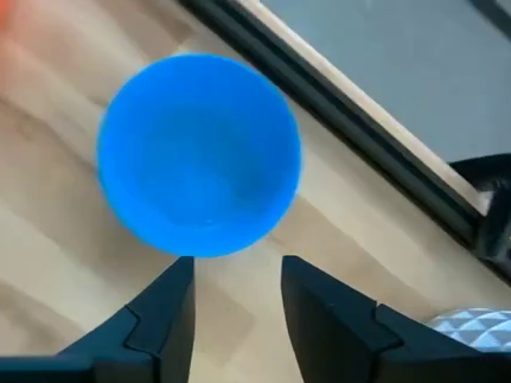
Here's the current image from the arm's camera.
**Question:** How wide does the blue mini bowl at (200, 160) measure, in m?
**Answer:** It measures about 0.117 metres.

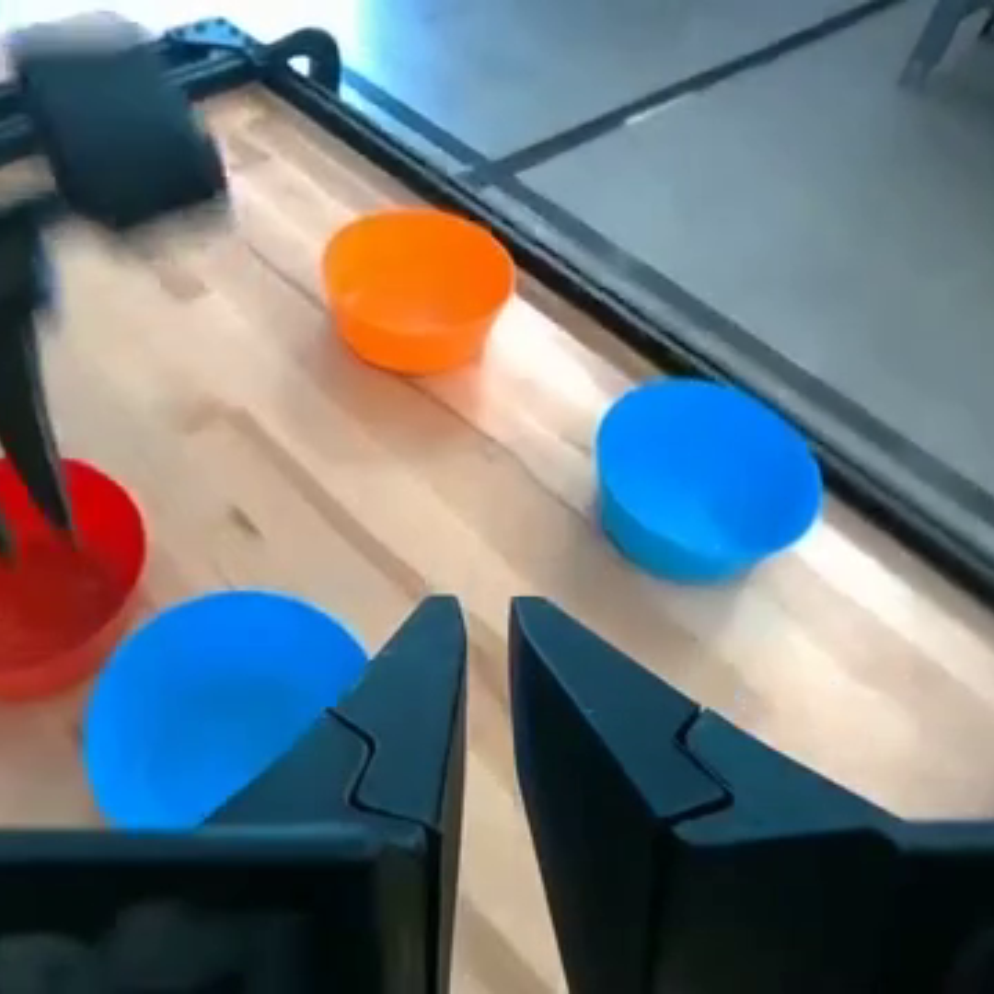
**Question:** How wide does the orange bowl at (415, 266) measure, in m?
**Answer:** It measures about 0.114 metres.

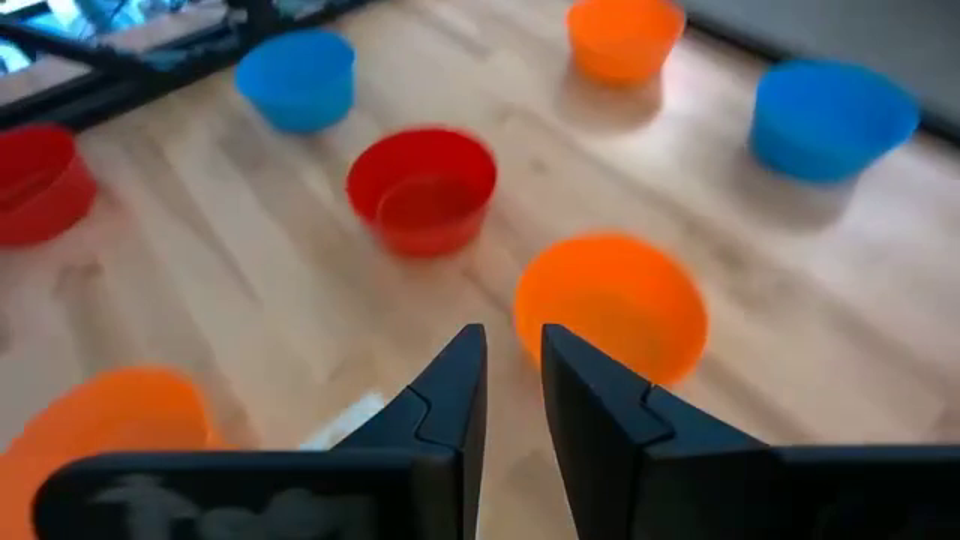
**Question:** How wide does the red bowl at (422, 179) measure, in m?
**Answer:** It measures about 0.115 metres.

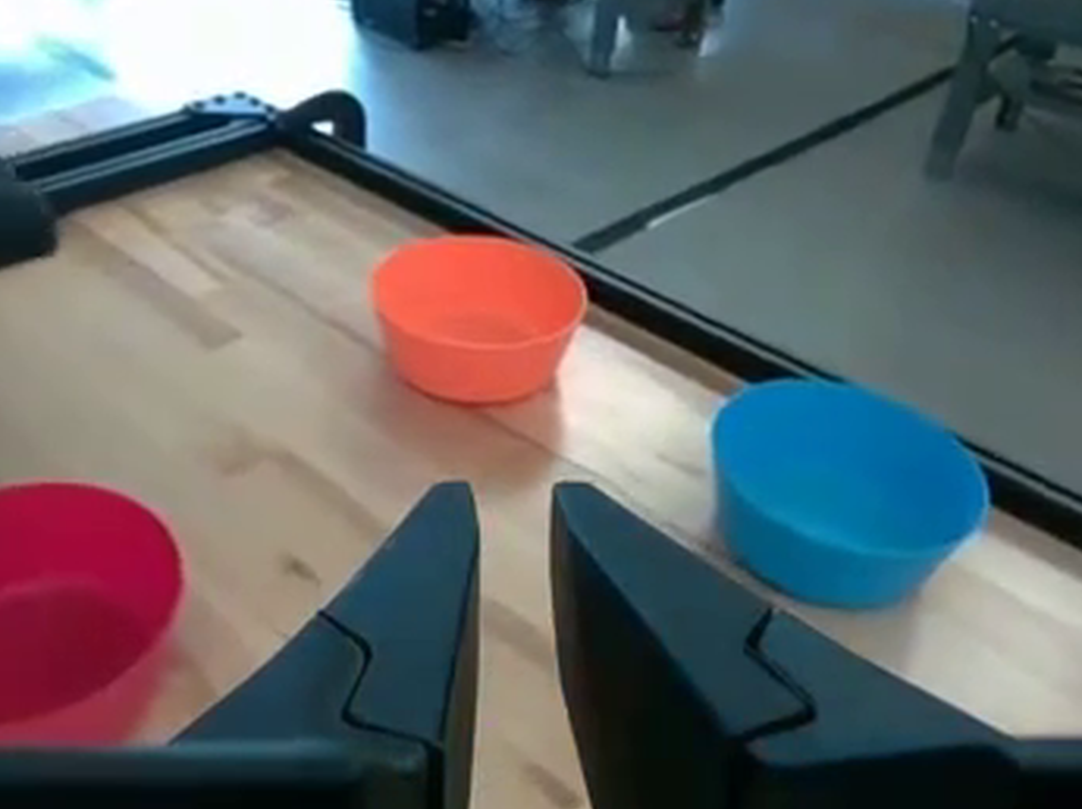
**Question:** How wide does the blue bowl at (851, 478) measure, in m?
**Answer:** It measures about 0.115 metres.

